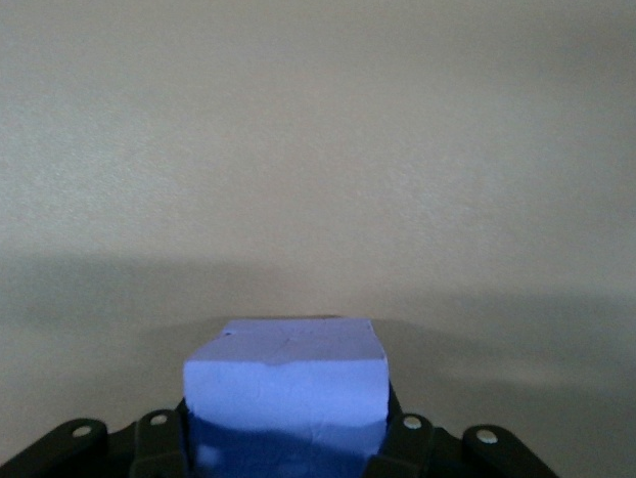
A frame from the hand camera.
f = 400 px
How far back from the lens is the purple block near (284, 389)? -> 110 mm
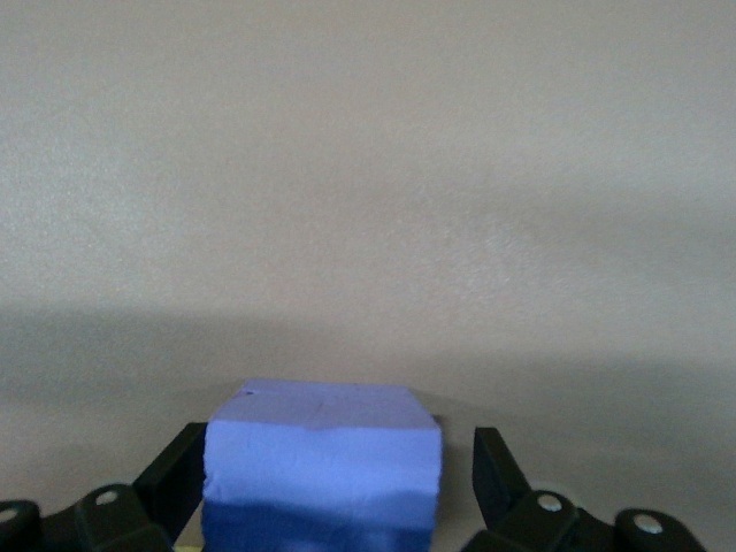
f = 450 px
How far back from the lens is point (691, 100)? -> 181 mm
